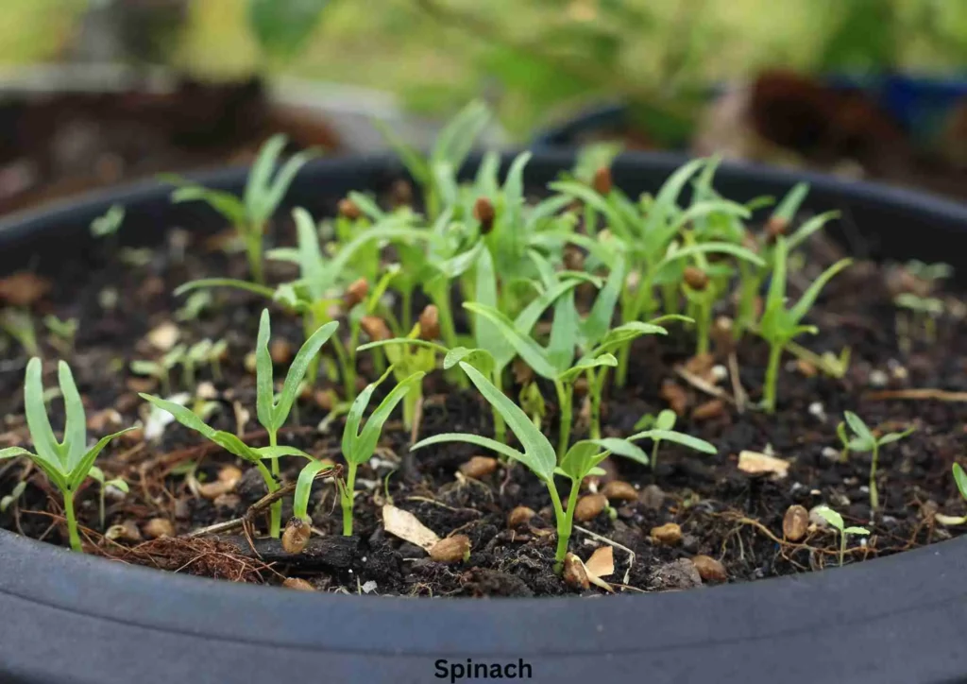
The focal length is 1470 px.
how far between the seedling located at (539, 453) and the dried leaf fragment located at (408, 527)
3.2 cm
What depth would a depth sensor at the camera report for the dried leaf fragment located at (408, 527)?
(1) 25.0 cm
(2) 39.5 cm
1
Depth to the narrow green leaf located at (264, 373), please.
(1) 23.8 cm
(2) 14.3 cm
1
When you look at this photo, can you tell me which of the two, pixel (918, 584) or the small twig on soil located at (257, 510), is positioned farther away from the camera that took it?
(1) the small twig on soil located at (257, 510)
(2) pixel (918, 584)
1
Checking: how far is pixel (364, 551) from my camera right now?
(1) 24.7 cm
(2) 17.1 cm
1
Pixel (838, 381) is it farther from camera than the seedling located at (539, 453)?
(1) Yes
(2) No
1
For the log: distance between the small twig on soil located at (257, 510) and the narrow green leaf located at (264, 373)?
2.3 cm
